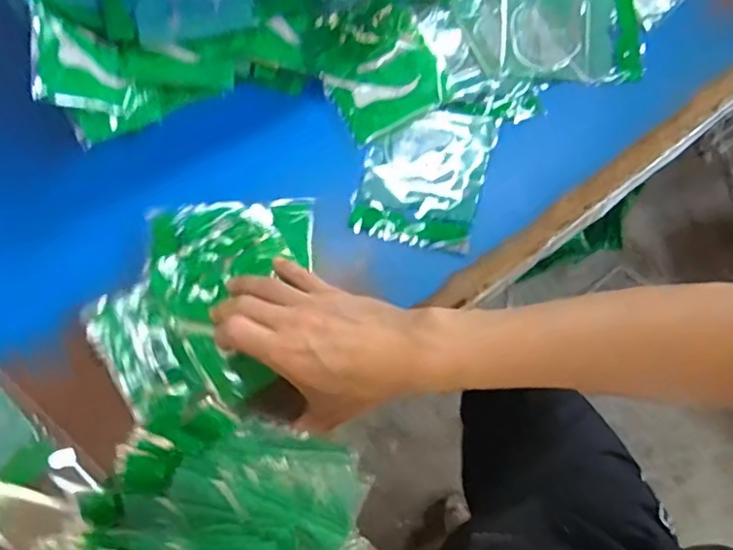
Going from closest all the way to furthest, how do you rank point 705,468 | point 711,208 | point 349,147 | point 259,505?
point 259,505 → point 349,147 → point 705,468 → point 711,208

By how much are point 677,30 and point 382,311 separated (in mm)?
428

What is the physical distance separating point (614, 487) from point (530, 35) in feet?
1.49

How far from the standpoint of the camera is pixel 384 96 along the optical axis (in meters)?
0.54

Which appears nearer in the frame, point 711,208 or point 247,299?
point 247,299

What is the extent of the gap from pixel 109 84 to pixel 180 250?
17.5cm

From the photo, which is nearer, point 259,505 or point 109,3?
point 259,505

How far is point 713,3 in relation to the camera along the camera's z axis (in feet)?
1.88

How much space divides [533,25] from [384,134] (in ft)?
0.58

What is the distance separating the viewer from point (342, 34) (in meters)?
0.56

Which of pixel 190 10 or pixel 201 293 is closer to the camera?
pixel 201 293

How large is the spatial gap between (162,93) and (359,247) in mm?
244

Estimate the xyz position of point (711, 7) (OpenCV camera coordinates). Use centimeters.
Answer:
(34.7, -26.9, 57.1)

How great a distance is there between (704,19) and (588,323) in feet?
1.31

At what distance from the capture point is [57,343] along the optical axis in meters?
0.48

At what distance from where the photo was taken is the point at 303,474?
0.35 meters

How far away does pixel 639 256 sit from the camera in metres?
1.22

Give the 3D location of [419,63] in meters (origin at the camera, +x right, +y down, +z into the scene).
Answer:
(0.050, -0.197, 0.543)

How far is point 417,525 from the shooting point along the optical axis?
3.563ft

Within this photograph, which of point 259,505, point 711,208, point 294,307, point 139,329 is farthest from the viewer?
point 711,208

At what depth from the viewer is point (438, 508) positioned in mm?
1090

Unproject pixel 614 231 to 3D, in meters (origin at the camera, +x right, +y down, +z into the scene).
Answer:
(0.397, -0.070, 0.914)

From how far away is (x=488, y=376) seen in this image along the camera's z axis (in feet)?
1.22
